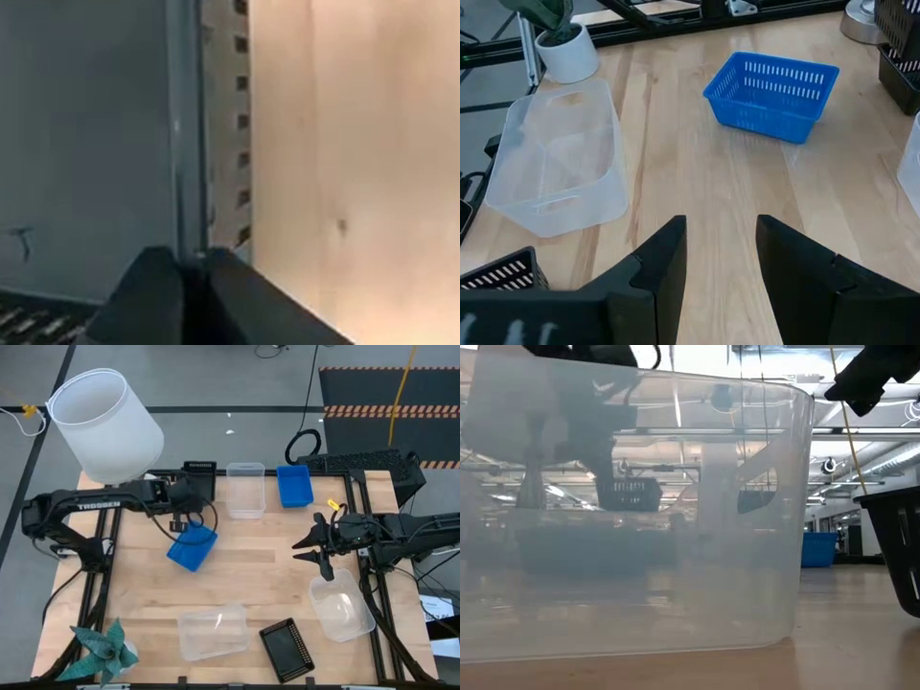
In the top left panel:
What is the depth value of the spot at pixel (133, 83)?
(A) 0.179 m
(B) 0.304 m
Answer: A
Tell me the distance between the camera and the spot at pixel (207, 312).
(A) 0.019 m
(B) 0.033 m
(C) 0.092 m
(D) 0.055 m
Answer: C
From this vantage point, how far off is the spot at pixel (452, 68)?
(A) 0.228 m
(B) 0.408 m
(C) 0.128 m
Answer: A
